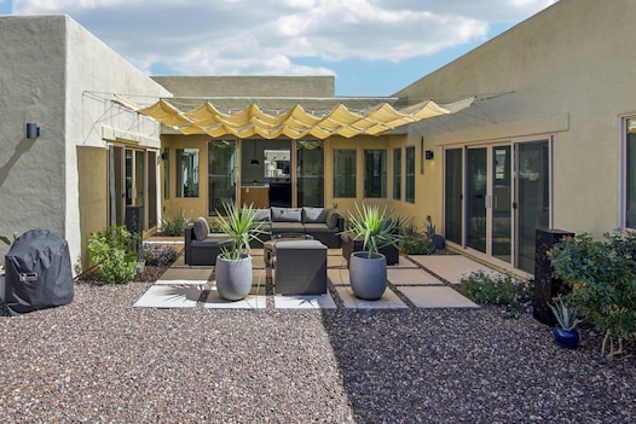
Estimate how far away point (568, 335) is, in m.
4.770
